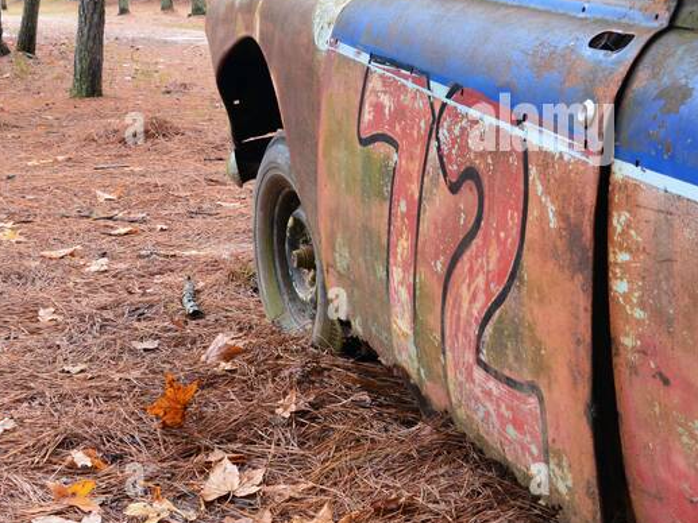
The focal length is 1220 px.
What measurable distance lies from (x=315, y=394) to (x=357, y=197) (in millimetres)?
832

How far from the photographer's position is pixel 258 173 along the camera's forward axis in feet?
15.1

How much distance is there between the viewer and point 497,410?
8.52 feet

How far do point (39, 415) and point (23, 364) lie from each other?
1.64ft

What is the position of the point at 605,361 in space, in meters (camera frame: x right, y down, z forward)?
(0.46, 0.18, 2.16)

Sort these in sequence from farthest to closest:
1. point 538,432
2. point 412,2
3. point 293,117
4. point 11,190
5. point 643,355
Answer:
1. point 11,190
2. point 293,117
3. point 412,2
4. point 538,432
5. point 643,355

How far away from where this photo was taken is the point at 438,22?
9.55ft

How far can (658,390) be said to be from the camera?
2.02 m

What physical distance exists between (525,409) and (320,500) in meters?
0.92

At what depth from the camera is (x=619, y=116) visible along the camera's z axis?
209 cm

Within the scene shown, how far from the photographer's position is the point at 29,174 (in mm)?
8111

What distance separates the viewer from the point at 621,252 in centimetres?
207

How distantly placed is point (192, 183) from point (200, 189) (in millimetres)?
225

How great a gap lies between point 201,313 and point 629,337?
2.90m

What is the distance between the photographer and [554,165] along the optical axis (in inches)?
89.0

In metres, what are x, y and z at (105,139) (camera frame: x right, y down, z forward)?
(-1.85, -0.95, 9.78)

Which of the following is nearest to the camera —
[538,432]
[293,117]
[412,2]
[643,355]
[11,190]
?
[643,355]

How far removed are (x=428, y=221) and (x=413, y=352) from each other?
39 cm

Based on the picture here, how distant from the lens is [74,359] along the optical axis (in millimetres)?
4368

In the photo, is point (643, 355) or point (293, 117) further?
point (293, 117)

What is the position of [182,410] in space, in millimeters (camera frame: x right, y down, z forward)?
(-483, 442, 3787)

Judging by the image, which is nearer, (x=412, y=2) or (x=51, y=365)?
(x=412, y=2)

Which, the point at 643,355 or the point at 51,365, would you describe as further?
the point at 51,365
